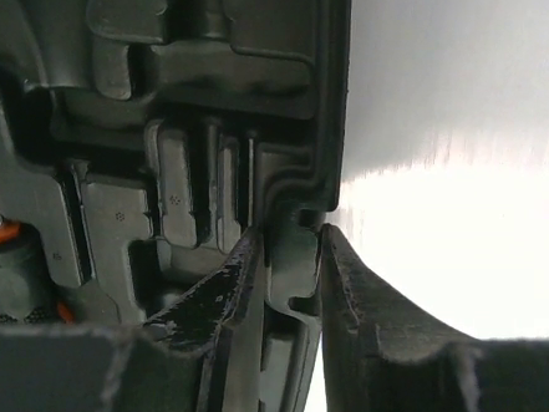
Q: quick q: the point at (244, 270) farther from cam than the point at (25, 80)? Write 1 for yes and 0 for no.
A: 0
Q: Which of the point at (157, 69) and the point at (522, 304) is at the front, depth-wise?
A: The point at (157, 69), by the look of it.
Q: What's the distance from my viewpoint to the point at (310, 159)?
A: Its depth is about 12.8 centimeters.
Q: What depth does the camera see the point at (245, 88) at?
A: Approximately 12.9 centimeters.
